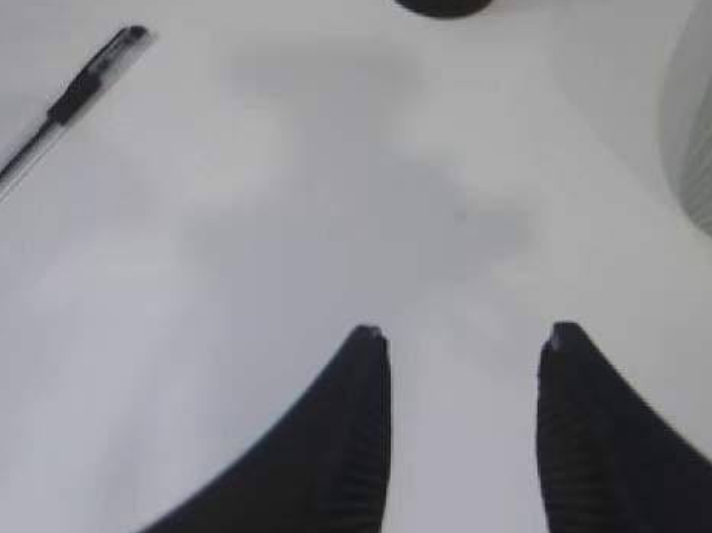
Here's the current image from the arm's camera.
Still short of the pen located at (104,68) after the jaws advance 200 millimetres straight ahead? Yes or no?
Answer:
yes
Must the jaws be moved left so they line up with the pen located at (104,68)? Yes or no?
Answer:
yes
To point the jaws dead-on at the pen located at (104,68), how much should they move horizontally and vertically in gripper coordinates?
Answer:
182 millimetres to the left; 36 millimetres down
